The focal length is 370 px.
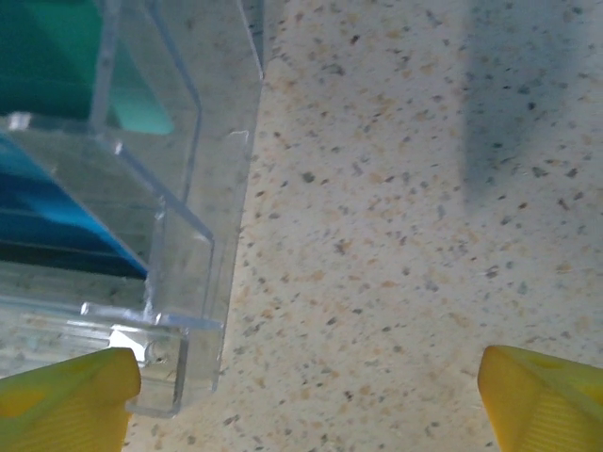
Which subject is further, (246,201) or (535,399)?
(246,201)

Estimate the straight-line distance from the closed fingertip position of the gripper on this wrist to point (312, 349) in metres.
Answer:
0.018

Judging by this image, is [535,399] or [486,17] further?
[486,17]

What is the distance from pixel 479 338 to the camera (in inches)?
4.28

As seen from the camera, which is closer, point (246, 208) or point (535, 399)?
point (535, 399)

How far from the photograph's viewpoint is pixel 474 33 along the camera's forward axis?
0.388ft

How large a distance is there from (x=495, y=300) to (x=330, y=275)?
0.163 feet

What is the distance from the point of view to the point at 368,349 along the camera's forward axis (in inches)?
4.33

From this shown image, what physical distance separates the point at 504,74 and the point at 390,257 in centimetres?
6.9

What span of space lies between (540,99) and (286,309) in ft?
0.338

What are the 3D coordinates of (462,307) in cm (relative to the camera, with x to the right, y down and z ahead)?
(4.8, 2.3, 11.0)

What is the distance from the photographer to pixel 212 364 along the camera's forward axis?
111 millimetres

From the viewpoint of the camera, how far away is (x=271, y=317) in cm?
11.2

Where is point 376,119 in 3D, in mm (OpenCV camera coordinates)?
(23, -35, 117)

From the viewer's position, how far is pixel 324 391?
0.110 meters

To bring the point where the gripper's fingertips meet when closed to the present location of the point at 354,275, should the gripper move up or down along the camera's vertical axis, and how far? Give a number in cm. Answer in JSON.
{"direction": "up", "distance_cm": 2.1}

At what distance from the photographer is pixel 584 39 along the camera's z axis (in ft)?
0.381

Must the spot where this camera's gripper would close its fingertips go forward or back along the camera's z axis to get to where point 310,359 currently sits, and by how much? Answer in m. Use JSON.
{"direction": "forward", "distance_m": 0.018}

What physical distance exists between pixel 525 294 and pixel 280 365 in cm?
7.6

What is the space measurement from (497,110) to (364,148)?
0.143 ft

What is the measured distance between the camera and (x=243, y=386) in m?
0.111

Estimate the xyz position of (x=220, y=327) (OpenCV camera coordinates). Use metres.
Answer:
(-0.025, 0.030, 0.112)

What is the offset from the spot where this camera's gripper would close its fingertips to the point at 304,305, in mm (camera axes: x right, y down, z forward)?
(-1, -12, 19)

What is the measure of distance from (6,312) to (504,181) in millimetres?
163

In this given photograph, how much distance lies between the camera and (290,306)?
113mm
